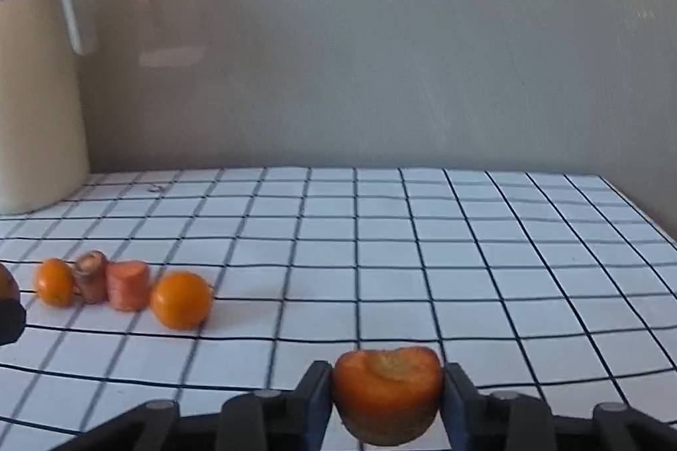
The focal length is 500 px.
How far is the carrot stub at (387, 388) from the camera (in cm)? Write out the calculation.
Physical span ≈ 2.8 cm
Edges: (385, 349), (391, 447)
Apparent span = √((391 − 385)² + (447 − 349)²) = 98 px
Depth = focal length × physical span / apparent span = 500 × 2.8 / 98 = 14.3 cm
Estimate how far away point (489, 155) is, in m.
0.546
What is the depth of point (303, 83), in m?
0.495
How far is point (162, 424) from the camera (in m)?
0.080
